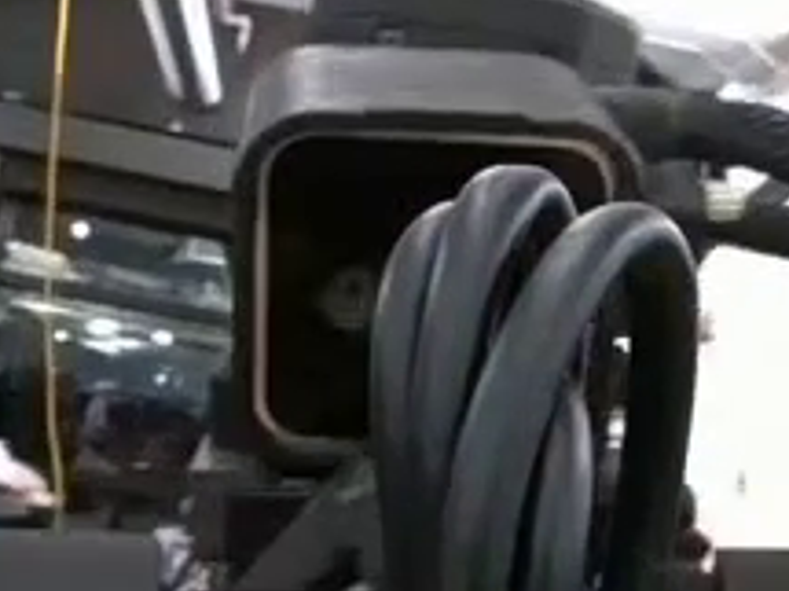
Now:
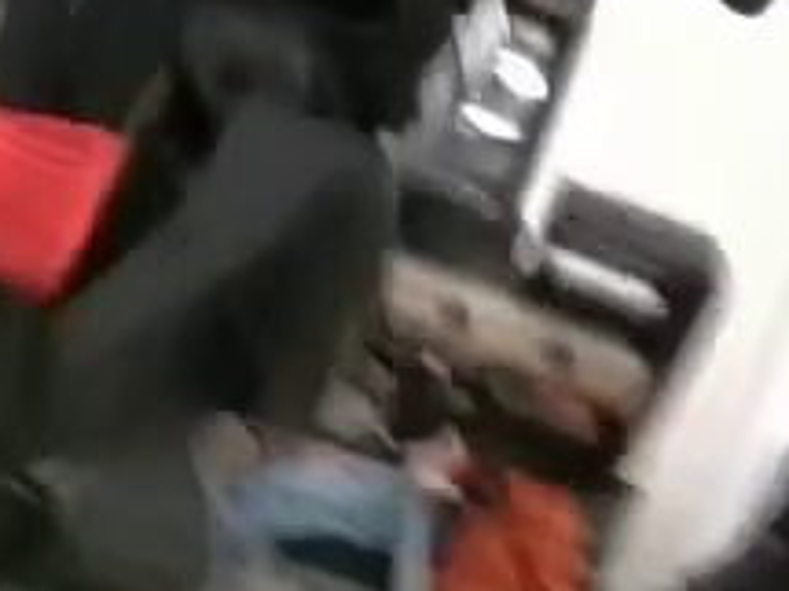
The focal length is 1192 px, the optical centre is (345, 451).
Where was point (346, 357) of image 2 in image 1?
moved
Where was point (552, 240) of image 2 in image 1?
moved
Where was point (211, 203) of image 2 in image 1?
moved
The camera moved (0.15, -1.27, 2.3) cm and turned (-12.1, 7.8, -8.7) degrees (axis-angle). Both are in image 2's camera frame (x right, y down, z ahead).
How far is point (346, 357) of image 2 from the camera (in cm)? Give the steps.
Same point in image 1: it moved, so can't triangulate
Depth: about 19.9 cm
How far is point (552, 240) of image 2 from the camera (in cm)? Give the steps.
Same point in image 1: it moved, so can't triangulate
Depth: about 21.6 cm
